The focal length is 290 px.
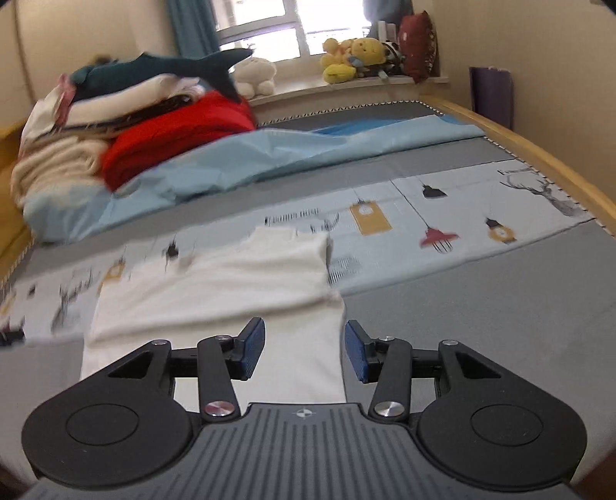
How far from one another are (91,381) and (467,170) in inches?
31.74

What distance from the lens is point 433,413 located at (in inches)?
2.06

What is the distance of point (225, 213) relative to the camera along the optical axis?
27.84 inches

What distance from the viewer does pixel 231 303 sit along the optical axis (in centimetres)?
45.7

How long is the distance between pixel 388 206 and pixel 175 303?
1.521 feet

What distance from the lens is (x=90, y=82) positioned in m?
0.779

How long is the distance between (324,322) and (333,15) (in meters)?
2.231

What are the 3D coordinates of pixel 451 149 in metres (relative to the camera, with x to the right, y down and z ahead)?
(0.447, -0.333, 0.760)

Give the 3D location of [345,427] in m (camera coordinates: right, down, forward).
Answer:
(0.008, 0.035, 0.052)

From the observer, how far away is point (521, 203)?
1.656 feet

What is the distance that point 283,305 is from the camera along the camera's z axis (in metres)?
0.427

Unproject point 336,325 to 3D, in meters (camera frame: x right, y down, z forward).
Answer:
(0.043, 0.093, 0.387)

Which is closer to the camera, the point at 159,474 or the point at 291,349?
the point at 159,474

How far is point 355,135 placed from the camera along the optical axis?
924mm

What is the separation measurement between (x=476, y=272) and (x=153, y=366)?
0.459 metres

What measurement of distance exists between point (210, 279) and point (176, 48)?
1.842 metres

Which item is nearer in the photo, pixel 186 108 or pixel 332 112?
pixel 186 108

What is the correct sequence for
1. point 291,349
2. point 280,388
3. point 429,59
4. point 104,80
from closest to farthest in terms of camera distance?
point 280,388
point 291,349
point 104,80
point 429,59

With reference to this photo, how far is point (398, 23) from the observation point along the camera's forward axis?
4.254 feet

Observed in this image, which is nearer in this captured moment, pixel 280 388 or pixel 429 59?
pixel 280 388

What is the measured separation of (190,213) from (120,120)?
0.533 metres

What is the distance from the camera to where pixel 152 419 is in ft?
0.160

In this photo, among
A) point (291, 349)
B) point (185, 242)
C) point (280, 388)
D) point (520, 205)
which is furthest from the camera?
point (185, 242)
